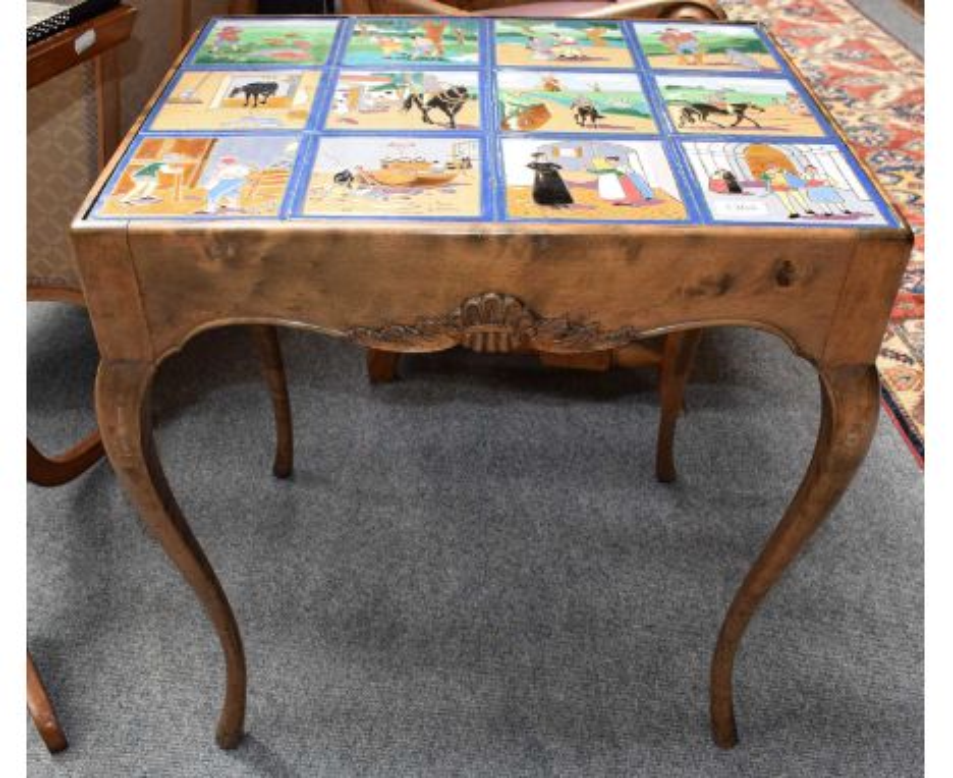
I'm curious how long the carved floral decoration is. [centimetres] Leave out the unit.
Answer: 25.3
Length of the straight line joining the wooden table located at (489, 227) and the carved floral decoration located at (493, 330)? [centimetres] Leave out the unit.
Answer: 10.0
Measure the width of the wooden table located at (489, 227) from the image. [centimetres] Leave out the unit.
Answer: 66.3
